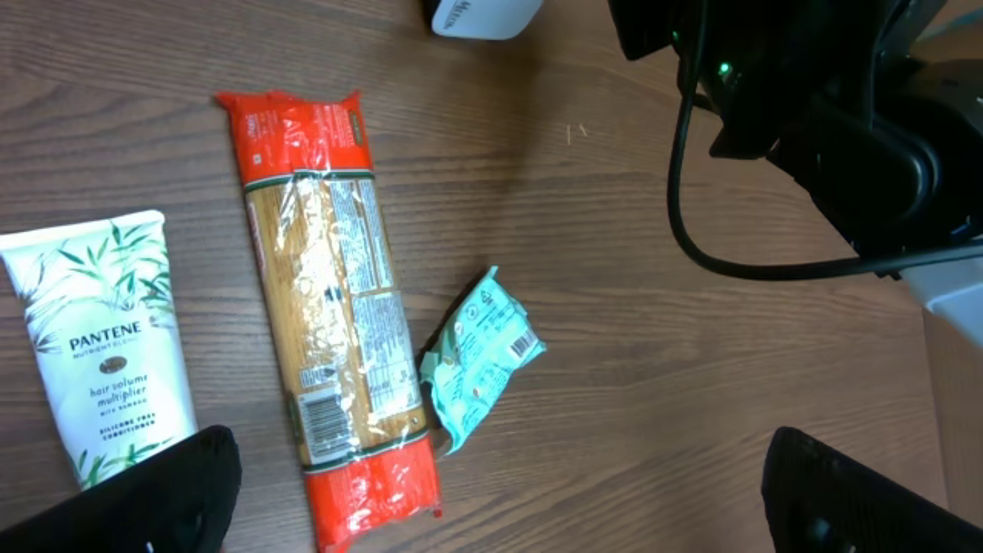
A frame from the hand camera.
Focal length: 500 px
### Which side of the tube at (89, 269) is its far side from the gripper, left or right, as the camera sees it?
left

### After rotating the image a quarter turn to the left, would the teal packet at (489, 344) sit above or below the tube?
above

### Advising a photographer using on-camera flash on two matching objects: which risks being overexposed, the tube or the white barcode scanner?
the tube

